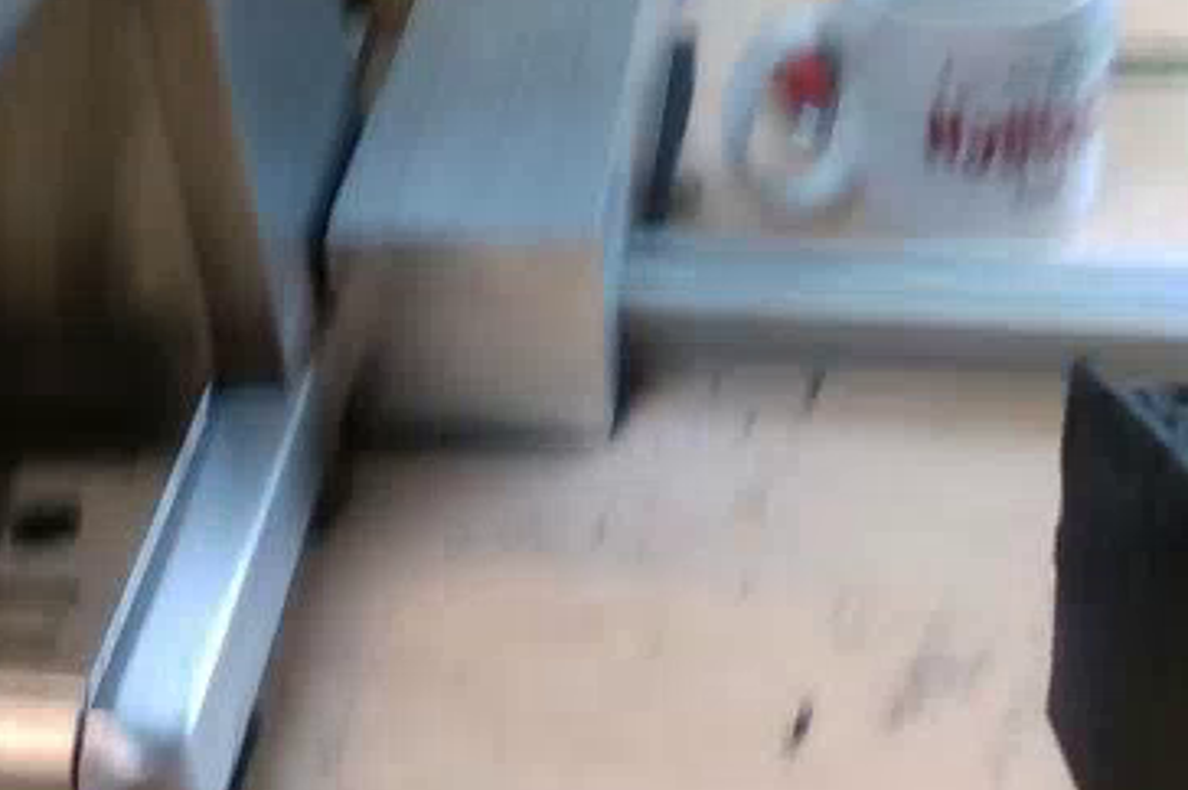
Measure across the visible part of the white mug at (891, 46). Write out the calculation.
Actual span: about 10.6 cm
Edge pixels: (762, 29), (1108, 77)
Span in the image = sqrt((1108 - 762)^2 + (77 - 29)^2) = 349 px
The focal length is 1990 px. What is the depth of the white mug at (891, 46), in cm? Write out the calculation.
Distance from the camera = focal length * actual span / span in the image = 1990 * 10.6 / 349 = 60.4 cm
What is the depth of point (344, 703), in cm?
51.8
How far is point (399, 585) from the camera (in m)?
0.551
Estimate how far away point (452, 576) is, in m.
0.552
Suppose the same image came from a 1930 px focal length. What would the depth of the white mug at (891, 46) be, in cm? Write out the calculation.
Distance from the camera = focal length * actual span / span in the image = 1930 * 10.6 / 349 = 58.6 cm
